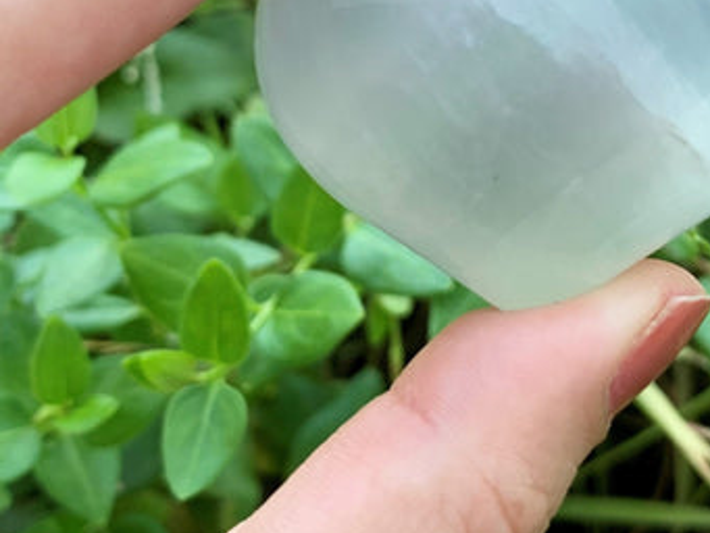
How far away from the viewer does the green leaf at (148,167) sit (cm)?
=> About 32.3 cm
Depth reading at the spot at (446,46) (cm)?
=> About 27.8 cm
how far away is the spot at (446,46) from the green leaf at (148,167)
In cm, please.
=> About 7.1 cm
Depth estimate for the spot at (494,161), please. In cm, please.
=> About 28.0 cm
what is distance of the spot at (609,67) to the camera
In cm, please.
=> About 27.9 cm
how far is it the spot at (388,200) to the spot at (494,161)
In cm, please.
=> About 1.9 cm
